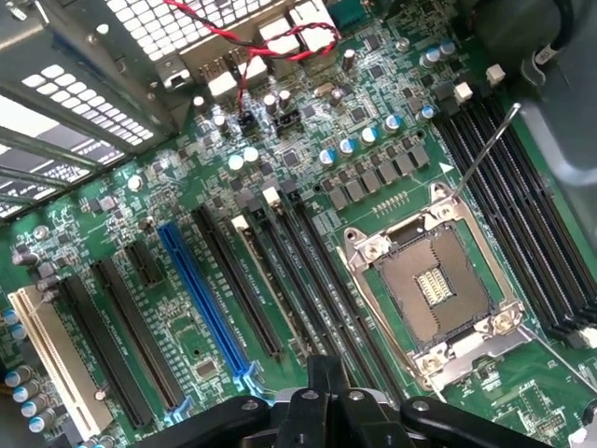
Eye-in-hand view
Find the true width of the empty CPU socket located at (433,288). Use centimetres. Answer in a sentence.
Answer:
The true width of the empty CPU socket located at (433,288) is 4.9 centimetres.
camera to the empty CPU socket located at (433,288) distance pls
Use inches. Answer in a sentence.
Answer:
From where the picture was taken, the empty CPU socket located at (433,288) is about 8.2 inches away.
